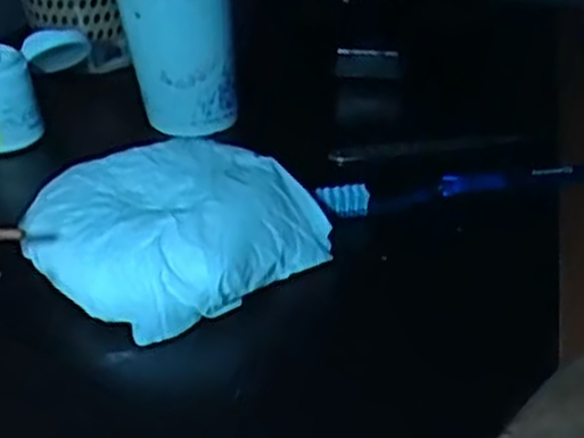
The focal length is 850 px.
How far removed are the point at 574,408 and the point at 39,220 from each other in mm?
272

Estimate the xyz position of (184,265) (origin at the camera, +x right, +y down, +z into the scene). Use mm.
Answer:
(-45, 21, 388)

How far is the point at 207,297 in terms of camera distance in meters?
0.395

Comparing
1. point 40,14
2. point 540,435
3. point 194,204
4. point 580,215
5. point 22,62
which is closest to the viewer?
point 540,435

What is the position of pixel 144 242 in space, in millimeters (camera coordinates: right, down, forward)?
(-63, 12, 395)

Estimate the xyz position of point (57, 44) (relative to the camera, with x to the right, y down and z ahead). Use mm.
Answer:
(-135, -102, 555)

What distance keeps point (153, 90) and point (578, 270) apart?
0.277 metres

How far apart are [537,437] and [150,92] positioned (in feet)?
1.199

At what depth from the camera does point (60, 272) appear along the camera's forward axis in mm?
407

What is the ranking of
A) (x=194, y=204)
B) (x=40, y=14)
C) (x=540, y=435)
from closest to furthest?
(x=540, y=435) → (x=194, y=204) → (x=40, y=14)

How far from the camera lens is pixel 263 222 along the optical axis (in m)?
0.415

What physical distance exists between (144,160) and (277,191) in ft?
0.241

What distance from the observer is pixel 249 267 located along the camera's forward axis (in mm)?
407

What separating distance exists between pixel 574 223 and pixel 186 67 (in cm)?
24.5

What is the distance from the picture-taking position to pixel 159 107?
547 mm

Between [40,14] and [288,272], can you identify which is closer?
[288,272]

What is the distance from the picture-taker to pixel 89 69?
0.634 metres

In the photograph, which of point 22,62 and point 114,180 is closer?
point 114,180

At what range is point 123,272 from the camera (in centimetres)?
39.0

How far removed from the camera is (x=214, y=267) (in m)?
0.390

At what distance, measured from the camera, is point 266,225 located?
416 millimetres

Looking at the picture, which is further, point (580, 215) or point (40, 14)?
point (40, 14)

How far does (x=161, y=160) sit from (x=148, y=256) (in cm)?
7.9
